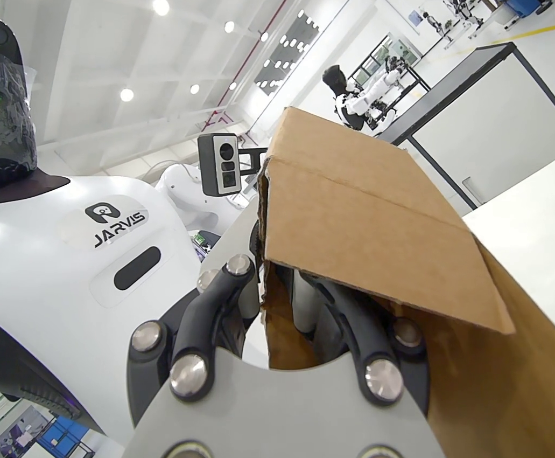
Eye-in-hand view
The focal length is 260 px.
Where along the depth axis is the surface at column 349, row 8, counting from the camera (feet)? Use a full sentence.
Seen from the camera, the surface at column 349, row 8 lies at a depth of 19.1 ft.
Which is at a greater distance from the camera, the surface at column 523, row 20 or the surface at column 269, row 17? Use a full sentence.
Of the surface at column 523, row 20 and the surface at column 269, row 17, the more distant from the viewpoint is the surface at column 269, row 17.
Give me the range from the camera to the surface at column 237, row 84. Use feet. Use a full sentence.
The estimated depth of the surface at column 237, row 84 from the camera is 21.9 ft.
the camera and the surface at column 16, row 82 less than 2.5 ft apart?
yes
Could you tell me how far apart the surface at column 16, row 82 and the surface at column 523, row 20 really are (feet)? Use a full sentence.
Between the surface at column 16, row 82 and the surface at column 523, row 20, the distance is 19.5 ft.
